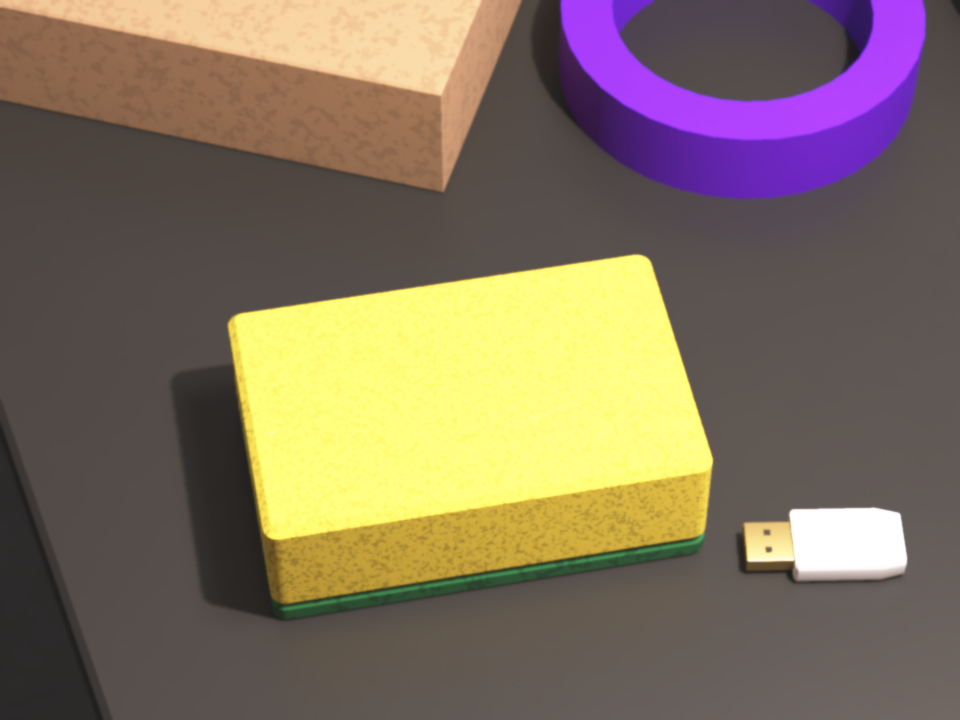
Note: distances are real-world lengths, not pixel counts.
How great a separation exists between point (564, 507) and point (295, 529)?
0.216 ft

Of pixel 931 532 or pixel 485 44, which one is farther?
pixel 485 44

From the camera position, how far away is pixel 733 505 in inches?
25.88

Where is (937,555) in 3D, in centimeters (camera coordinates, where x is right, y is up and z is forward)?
(11.6, -5.0, 64.7)

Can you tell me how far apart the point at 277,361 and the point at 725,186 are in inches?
6.08

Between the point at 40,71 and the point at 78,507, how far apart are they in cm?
14.7

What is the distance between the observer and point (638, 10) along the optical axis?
2.543ft

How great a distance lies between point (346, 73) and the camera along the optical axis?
0.702 meters

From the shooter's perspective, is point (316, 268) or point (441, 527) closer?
point (441, 527)

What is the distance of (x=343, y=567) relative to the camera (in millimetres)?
622

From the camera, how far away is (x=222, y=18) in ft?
2.349

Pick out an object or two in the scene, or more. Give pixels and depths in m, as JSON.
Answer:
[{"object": "sponge", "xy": [468, 435], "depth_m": 0.625}]

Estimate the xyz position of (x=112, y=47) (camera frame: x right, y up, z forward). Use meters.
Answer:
(-0.104, 0.088, 0.720)

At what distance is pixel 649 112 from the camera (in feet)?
2.343

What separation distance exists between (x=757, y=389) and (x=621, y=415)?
2.61 inches

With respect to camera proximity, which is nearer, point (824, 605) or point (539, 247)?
point (824, 605)

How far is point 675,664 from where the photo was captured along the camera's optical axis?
62.7 cm

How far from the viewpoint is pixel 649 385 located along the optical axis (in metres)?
0.635
